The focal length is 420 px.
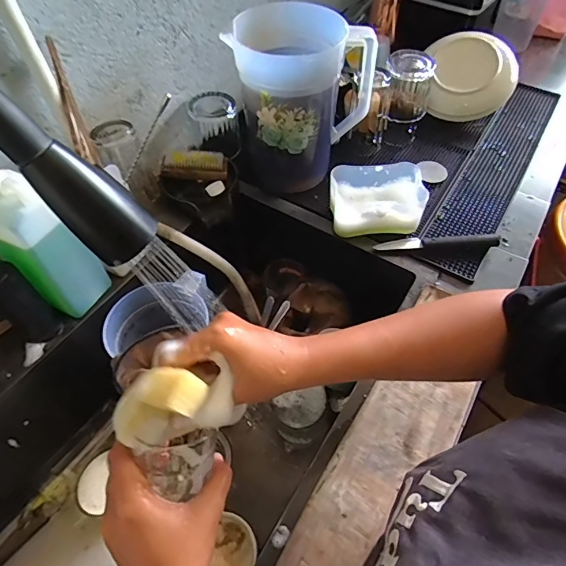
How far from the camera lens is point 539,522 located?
0.716 ft

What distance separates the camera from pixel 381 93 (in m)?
0.739

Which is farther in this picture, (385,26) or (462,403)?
(385,26)

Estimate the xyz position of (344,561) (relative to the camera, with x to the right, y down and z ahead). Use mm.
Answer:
(60, 266, 415)

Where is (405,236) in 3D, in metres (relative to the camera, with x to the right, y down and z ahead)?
(0.192, -0.074, 0.649)

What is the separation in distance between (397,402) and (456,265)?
238 mm

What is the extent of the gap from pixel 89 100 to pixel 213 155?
0.193 meters

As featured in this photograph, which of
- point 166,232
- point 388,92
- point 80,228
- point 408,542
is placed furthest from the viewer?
point 388,92

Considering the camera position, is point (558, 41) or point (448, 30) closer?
point (448, 30)

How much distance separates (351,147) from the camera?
77.8 cm

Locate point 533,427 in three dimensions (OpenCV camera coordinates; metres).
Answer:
(0.163, 0.094, 0.271)

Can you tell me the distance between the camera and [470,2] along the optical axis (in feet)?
2.814

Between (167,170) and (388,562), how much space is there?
0.613 metres

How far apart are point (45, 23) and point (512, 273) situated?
2.293 ft

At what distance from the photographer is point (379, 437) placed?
1.579ft

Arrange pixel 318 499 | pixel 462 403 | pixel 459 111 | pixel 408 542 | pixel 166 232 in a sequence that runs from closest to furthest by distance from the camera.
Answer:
1. pixel 408 542
2. pixel 318 499
3. pixel 462 403
4. pixel 166 232
5. pixel 459 111

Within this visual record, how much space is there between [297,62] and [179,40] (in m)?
0.234

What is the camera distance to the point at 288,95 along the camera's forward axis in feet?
1.854

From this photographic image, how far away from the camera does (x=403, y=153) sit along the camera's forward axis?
78.2cm

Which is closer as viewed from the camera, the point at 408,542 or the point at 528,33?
the point at 408,542

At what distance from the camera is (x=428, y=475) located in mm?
285

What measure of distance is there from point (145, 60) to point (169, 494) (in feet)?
1.891

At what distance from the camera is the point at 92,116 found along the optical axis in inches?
23.33
